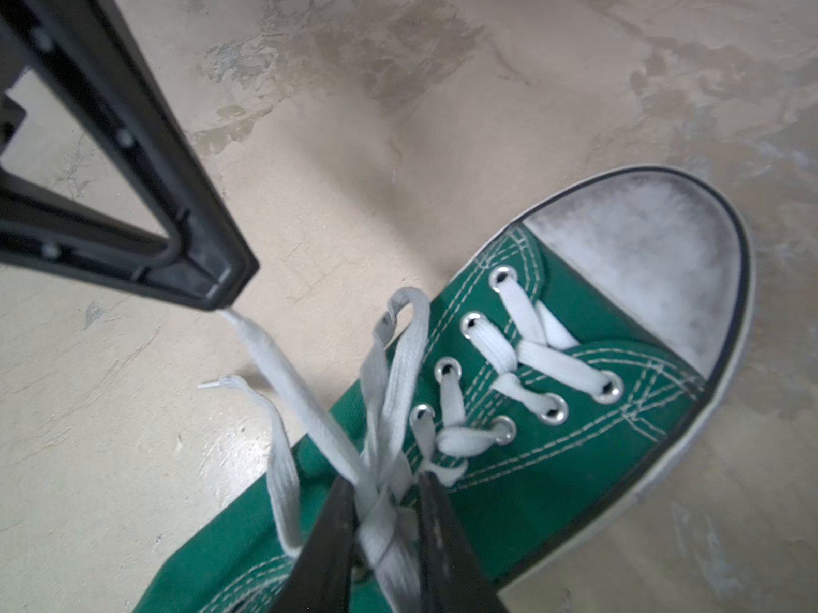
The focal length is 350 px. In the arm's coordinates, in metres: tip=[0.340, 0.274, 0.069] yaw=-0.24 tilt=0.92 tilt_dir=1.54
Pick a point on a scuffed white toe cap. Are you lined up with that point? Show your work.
Scuffed white toe cap: pixel (642, 228)
Where the gripper would land if it went straight down: (383, 498)
Error right in the image ≈ 0.083 m
Error up in the image ≈ 0.072 m
Image right, in the arm's axes = (cos(yaw), sin(yaw)) = (cos(-0.24), sin(-0.24)) = (0.971, -0.238)
Image up, in the arm's axes = (-sin(yaw), cos(yaw)) = (0.238, 0.971)
Move = error right * image right + error up * image up = 0.083 * (0.971, -0.238) + 0.072 * (0.238, 0.971) = (0.098, 0.050) m
Goal = tip + move = (0.340, 0.274) + (0.098, 0.050) = (0.438, 0.324) m
Distance to move = sqrt(0.098^2 + 0.050^2) = 0.110 m
Lined up (within 0.02 m)? 0.110 >= 0.02, so no
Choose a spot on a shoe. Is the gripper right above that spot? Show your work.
Shoe: pixel (549, 389)
Where the gripper would land if it went straight down: (383, 498)
Error right in the image ≈ 0.049 m
Error up in the image ≈ 0.027 m
Image right, in the arm's axes = (cos(yaw), sin(yaw)) = (cos(-0.24), sin(-0.24)) = (0.971, -0.238)
Image up, in the arm's axes = (-sin(yaw), cos(yaw)) = (0.238, 0.971)
Move = error right * image right + error up * image up = 0.049 * (0.971, -0.238) + 0.027 * (0.238, 0.971) = (0.054, 0.015) m
Goal = tip + move = (0.340, 0.274) + (0.054, 0.015) = (0.394, 0.289) m
Distance to move = sqrt(0.054^2 + 0.015^2) = 0.056 m
Lined up (within 0.02 m)? 0.056 >= 0.02, so no
